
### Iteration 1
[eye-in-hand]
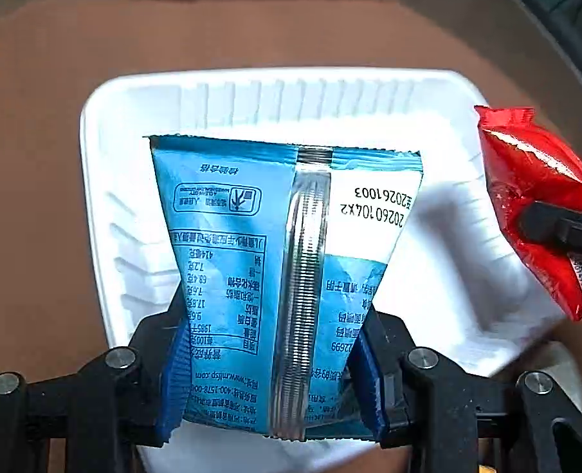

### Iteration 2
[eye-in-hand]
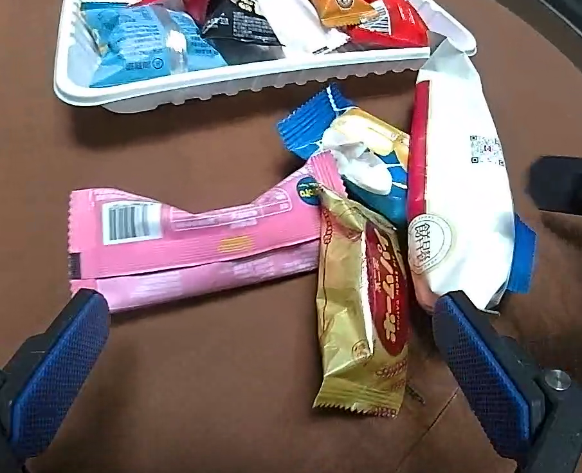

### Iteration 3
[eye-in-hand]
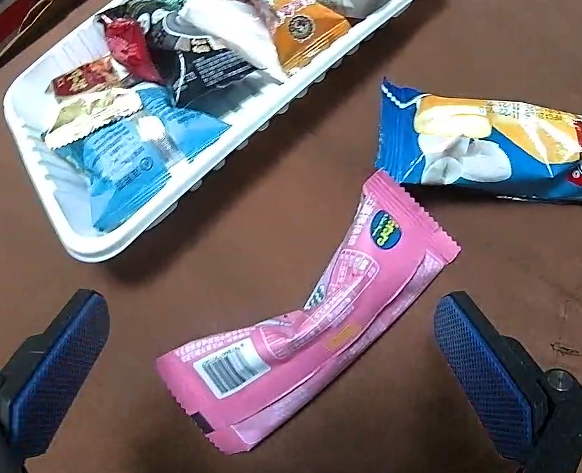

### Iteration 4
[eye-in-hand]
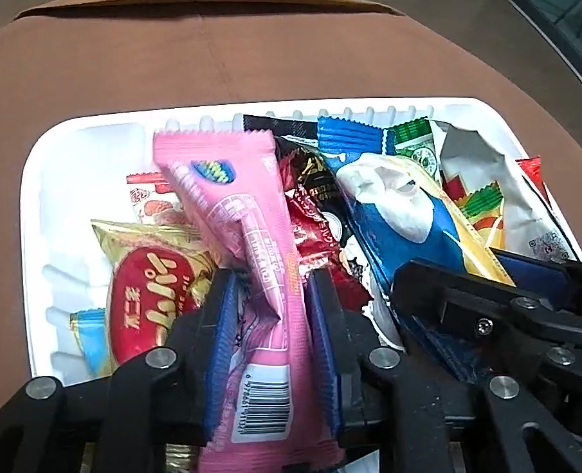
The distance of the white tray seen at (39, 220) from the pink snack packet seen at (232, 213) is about 0.073m.
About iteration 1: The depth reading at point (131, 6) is 0.264m.
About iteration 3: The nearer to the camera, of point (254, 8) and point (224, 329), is point (224, 329).
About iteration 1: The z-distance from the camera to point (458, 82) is 0.305m.
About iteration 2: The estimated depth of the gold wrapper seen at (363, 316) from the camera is 0.123m.
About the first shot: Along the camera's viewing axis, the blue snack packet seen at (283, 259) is 0.088m out.
